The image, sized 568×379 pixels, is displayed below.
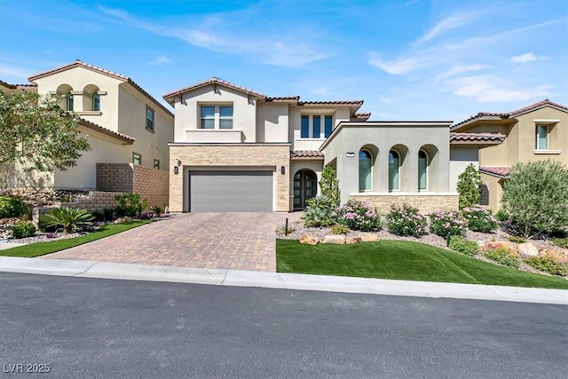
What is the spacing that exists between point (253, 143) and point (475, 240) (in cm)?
1266

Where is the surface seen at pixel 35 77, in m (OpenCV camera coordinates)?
(-16.41, -7.40, 17.77)

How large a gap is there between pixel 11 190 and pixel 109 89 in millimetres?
8751

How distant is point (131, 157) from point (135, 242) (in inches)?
464

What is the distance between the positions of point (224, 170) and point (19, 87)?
52.2ft

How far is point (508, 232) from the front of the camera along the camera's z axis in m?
11.8

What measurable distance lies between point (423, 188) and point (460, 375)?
11945mm

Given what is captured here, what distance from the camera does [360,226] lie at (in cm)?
1066

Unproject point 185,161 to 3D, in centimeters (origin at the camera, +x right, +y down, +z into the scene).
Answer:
(-634, -178, 1736)

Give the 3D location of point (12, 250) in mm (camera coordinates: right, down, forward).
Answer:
(-7700, 1739, 7629)

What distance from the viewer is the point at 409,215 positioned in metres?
10.6

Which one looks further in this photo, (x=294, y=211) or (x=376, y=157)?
(x=294, y=211)

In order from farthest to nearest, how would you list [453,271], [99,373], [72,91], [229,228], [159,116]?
[159,116] → [72,91] → [229,228] → [453,271] → [99,373]

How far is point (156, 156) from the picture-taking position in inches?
885

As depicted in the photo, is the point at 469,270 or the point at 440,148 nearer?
the point at 469,270

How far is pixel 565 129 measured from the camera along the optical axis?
18.1 meters

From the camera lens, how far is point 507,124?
18.7m

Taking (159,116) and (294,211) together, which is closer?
(294,211)

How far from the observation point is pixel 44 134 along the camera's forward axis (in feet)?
34.2

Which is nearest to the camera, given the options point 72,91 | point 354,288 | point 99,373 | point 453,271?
point 99,373

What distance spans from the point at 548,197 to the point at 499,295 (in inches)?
305

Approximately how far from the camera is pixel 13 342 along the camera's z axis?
341cm

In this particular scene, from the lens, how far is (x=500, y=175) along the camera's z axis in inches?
629
